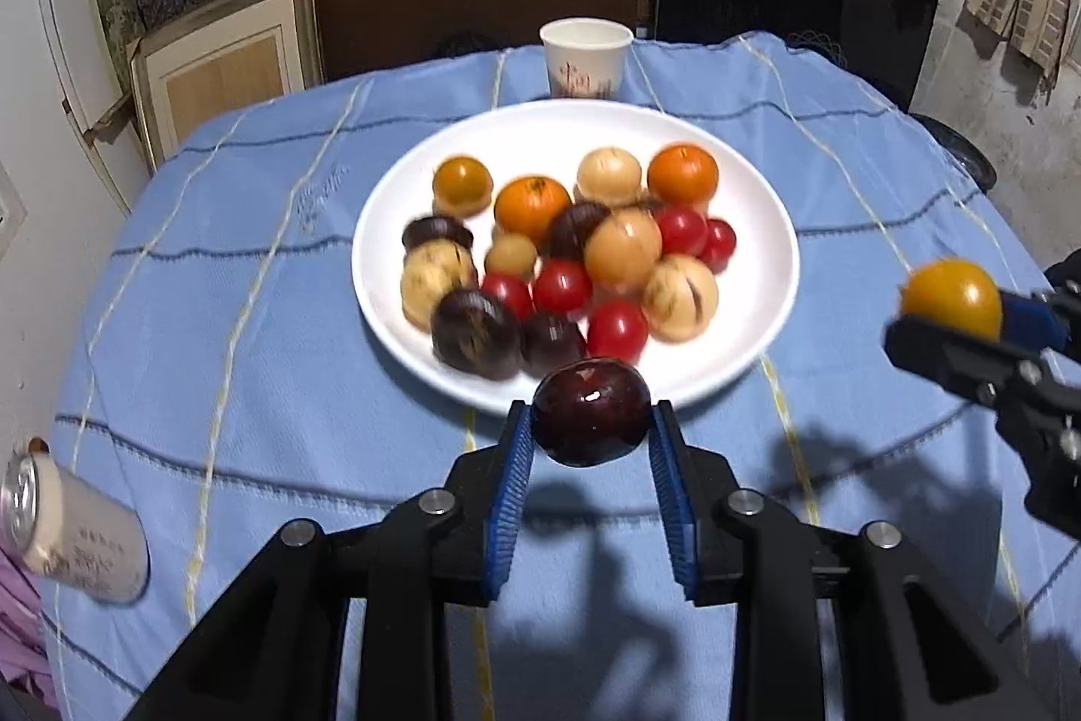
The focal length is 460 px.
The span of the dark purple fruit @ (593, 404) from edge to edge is 0.029 meters.
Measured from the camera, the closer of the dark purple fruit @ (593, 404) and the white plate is the dark purple fruit.
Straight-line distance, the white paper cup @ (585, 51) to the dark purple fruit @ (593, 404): 0.289 meters.
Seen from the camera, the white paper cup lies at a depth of 0.307 meters.
